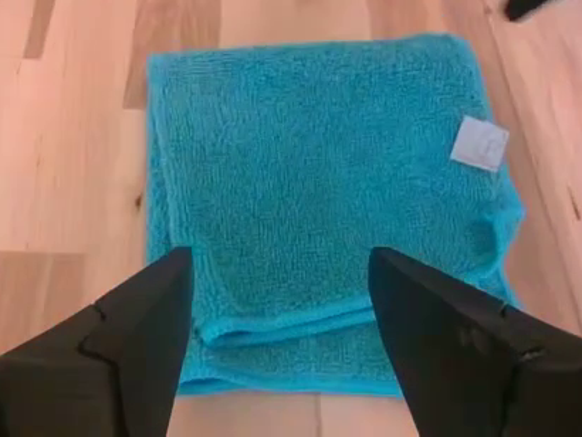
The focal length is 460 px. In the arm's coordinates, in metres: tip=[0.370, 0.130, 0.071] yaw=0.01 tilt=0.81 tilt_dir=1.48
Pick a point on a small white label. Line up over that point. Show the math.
Small white label: pixel (480, 144)
Where the gripper would land: (249, 313)
Gap right in the image ≈ 0.099 m
Gap up in the image ≈ 0.071 m
Image right, in the arm's axes = (cos(yaw), sin(yaw)) = (cos(0.01), sin(0.01)) = (1.000, 0.010)
Image up, in the arm's axes = (-sin(yaw), cos(yaw)) = (-0.010, 1.000)
Move = gap right · image right + gap up · image up = 0.099 · (1.000, 0.010) + 0.071 · (-0.010, 1.000) = (0.098, 0.072) m
Target = tip + move = (0.370, 0.130) + (0.098, 0.072) = (0.468, 0.202) m
Distance to move = √(0.098² + 0.072²) = 0.122 m
Lined up before the move (within 0.02 m)? 0.122 ≥ 0.02, so no
